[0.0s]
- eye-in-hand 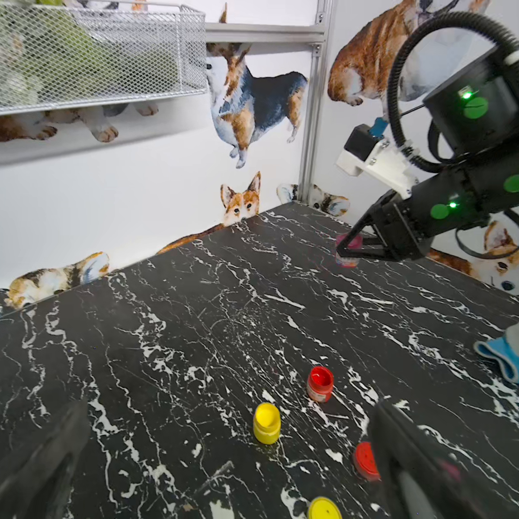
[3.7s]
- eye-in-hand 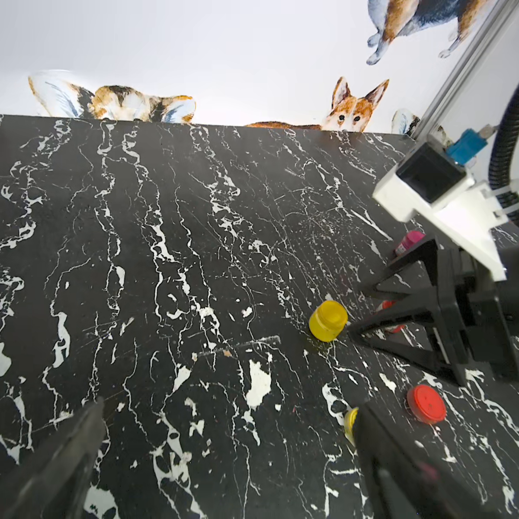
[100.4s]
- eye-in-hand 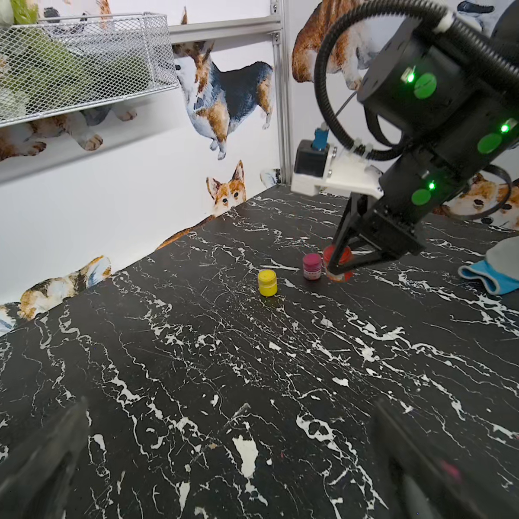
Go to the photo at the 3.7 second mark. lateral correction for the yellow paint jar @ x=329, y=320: right
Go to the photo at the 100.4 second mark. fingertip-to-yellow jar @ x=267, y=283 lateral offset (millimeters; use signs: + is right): 63
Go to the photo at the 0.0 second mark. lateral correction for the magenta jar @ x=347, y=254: right
